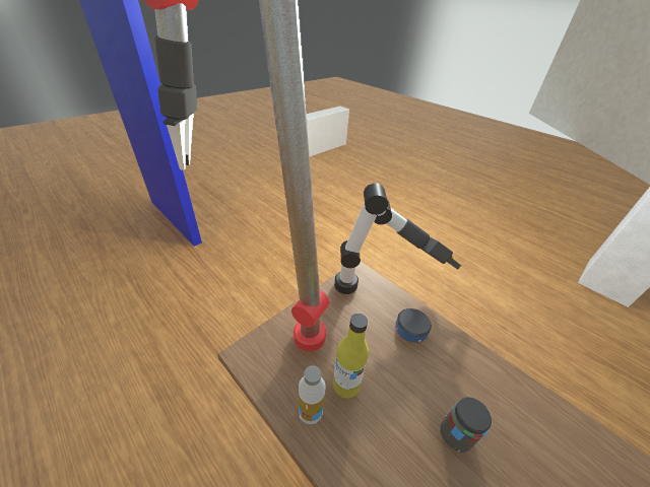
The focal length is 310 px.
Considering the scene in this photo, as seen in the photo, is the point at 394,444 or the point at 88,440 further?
the point at 88,440

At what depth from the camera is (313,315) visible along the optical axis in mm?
645

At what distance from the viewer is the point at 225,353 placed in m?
0.72

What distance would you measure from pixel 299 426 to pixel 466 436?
1.013ft

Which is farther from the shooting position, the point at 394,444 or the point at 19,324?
the point at 19,324

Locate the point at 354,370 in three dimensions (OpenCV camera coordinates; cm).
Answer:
(5.7, 24.2, 57.9)

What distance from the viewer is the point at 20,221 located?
2.01 m

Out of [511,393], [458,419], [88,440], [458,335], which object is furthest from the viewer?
[88,440]

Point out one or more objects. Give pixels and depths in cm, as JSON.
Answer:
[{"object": "jar", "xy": [465, 424], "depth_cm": 52.8}, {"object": "bottle", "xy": [351, 358], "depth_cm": 56.0}, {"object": "can", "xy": [412, 325], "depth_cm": 76.3}]

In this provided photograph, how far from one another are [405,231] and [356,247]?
133 mm

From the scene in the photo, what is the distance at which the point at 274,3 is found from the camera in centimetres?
35.1

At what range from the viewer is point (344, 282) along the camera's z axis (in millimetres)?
863

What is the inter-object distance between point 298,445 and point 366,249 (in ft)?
4.85

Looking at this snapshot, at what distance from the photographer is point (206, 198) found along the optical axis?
92.50 inches

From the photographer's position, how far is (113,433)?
43.39 inches

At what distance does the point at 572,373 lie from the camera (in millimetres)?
1376

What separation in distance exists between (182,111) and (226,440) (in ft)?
3.63

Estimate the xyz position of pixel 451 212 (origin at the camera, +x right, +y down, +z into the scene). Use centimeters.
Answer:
(98.3, -24.1, 237.3)
